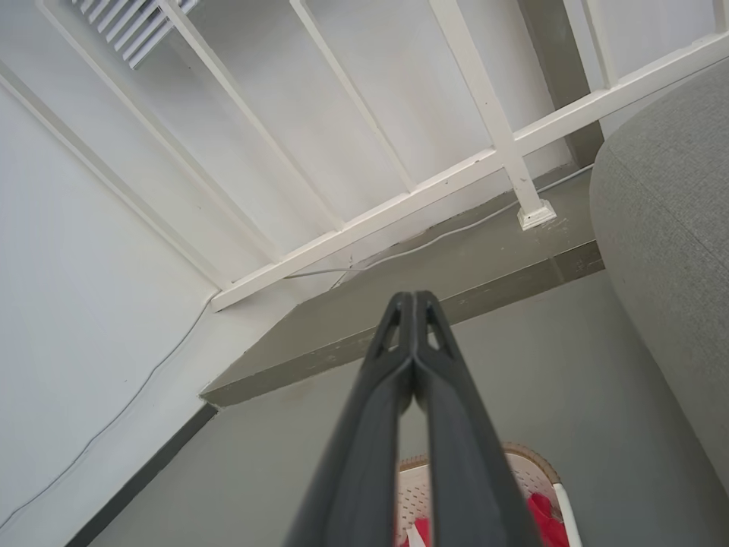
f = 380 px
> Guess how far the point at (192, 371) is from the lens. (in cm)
107.2 cm.
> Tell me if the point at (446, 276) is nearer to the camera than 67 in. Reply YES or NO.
YES.
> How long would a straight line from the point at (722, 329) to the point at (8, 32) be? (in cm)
121.9 cm.
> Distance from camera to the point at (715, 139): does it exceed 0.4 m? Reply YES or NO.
NO.
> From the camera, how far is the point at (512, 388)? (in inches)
23.2 in.
